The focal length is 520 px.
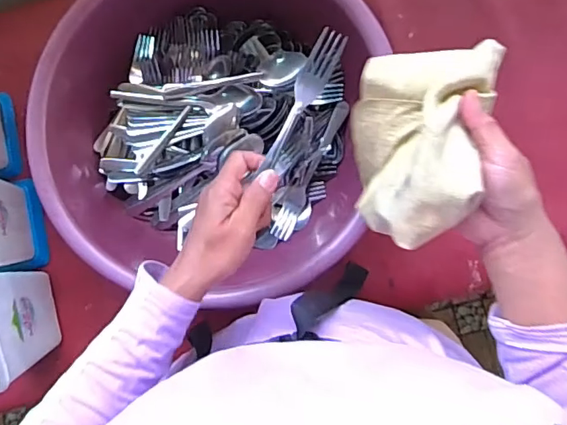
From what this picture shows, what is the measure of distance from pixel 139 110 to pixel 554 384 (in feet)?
1.615

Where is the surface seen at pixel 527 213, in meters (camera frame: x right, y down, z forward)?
(0.169, -0.001, 0.386)

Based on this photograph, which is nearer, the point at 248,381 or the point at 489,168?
the point at 248,381

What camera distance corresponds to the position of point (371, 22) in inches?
20.99

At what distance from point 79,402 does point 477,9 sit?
616 millimetres

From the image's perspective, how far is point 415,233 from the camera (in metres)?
0.385

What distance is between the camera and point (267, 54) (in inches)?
24.12

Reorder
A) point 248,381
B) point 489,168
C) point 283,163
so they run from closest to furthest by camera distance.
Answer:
point 248,381 < point 489,168 < point 283,163

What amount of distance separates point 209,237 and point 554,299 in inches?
9.61

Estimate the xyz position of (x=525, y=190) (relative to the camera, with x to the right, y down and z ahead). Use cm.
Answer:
(16.4, -1.7, 37.7)

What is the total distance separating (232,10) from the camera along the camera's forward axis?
741mm

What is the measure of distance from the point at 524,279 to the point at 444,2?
405mm

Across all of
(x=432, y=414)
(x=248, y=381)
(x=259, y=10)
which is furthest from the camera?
(x=259, y=10)

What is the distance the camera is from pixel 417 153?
0.377 m

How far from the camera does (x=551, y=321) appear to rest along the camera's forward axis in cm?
38.4

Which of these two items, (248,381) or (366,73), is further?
(366,73)

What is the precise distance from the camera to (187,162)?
0.608 meters

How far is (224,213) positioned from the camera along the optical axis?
385 millimetres

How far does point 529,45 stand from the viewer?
0.648 m

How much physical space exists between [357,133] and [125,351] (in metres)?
0.262

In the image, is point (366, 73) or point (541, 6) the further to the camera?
point (541, 6)

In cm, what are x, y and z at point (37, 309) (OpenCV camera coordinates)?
(-29.6, 11.5, 59.6)

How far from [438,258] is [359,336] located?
0.728ft
